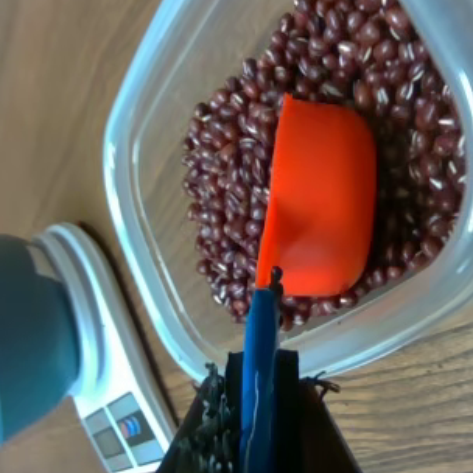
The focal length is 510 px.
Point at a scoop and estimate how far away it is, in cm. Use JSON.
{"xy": [322, 181], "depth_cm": 13.9}
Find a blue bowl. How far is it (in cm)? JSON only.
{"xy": [2, 293], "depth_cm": 34.0}
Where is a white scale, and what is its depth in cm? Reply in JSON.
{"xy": [115, 392], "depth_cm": 39.2}
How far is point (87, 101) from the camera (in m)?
0.39
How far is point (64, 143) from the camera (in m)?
0.44
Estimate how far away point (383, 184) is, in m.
0.15
